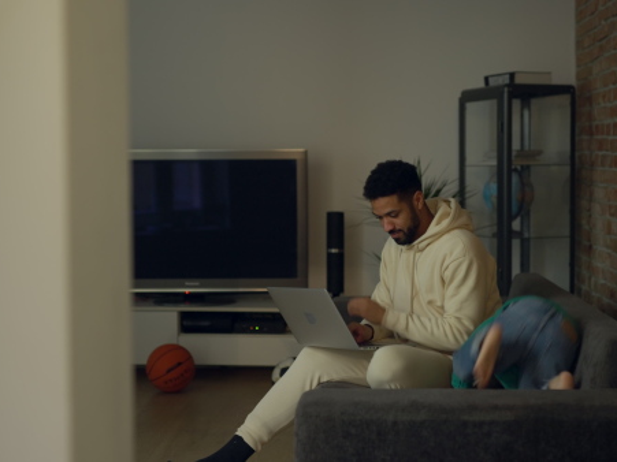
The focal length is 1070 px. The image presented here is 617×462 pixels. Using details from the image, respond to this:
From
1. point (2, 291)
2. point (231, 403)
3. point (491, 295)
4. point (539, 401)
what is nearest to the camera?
point (2, 291)

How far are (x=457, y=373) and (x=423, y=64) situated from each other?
3.15m

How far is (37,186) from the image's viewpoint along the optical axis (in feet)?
5.67

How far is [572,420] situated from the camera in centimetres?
270

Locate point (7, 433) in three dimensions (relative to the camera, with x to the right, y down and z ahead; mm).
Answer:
(-492, 332, 1758)

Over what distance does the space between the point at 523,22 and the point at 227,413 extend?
2.69m

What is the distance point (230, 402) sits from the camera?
5354mm

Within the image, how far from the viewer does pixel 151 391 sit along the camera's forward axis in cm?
564

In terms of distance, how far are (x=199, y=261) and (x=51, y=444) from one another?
4.24 m

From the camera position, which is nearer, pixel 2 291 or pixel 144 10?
pixel 2 291

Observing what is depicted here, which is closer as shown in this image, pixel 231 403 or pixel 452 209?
pixel 452 209

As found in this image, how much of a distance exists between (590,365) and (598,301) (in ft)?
6.64

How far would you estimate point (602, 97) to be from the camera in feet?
16.1

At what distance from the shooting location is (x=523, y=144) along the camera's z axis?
5.32 metres

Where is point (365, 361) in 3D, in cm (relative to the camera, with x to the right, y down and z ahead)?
(21, 47, 386)

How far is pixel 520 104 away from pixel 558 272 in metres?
0.88

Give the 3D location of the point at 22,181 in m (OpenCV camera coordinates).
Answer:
(-0.46, -0.08, 1.73)

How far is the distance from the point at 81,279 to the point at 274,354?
164 inches

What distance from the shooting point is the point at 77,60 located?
174 cm

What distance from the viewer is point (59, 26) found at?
170 centimetres

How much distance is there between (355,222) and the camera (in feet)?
20.1

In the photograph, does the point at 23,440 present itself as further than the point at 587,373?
No

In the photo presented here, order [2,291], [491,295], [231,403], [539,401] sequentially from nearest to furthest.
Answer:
[2,291], [539,401], [491,295], [231,403]
